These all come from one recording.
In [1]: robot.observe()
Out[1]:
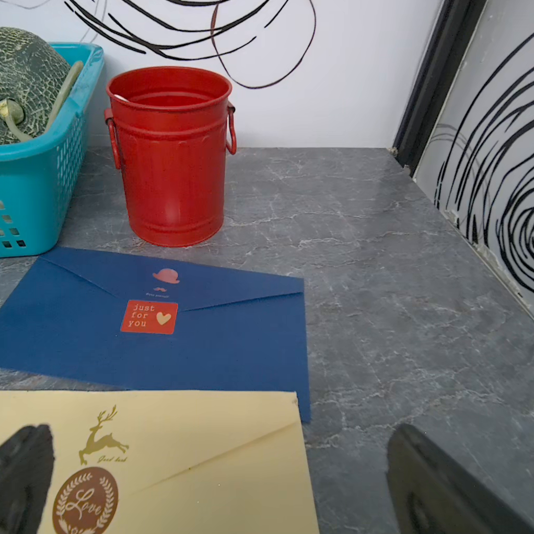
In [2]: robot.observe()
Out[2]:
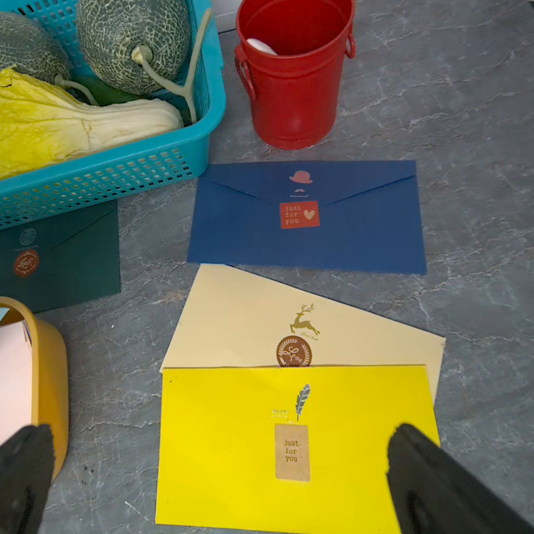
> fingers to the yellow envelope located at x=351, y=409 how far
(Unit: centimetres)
around 23.0 centimeters
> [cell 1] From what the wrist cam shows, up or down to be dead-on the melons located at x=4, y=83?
up
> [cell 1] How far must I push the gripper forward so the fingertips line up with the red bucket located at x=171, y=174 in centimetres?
around 19.9 centimeters
